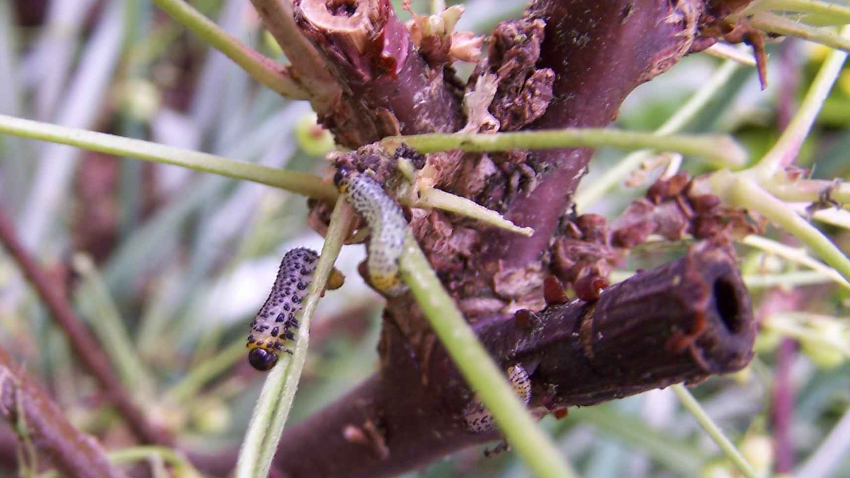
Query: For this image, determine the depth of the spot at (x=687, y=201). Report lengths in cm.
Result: 13.0 cm
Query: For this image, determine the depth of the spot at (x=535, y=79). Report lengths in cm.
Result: 11.8 cm
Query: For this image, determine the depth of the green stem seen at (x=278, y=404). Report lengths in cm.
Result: 10.6 cm
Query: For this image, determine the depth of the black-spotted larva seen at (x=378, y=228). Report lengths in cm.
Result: 10.2 cm
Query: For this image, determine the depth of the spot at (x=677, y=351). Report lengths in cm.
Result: 10.1 cm
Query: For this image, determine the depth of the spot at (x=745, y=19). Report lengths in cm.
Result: 11.8 cm
